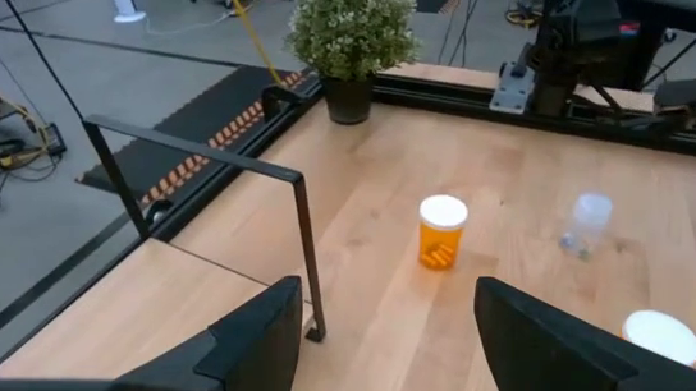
In standard image coordinates, where y grows downward, which of the white cap seen at column 654, row 330 or the bottle seen at column 594, row 205 has the larger y value?
A. the white cap B. the bottle
A
Pulling the white cap seen at column 654, row 330 to centre it in the picture: is the trailing edge its right or left side?
A. right B. left
A
Turn the image a quarter turn counterclockwise. Which of the white cap seen at column 654, row 330 or the bottle seen at column 594, row 205 would then be further left?
A. the bottle B. the white cap
A
If a hand at the photo's centre retreats from the bottle seen at column 594, row 205, does it go right or left?
A. left B. right
A
